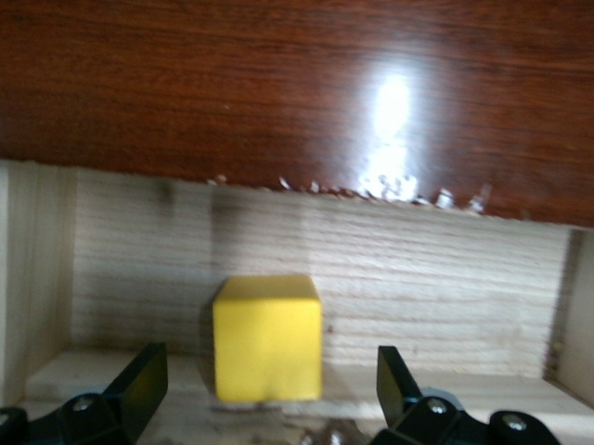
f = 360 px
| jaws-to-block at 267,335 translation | left 0.1 inches, then up 0.3 inches, then forward 0.1 inches |
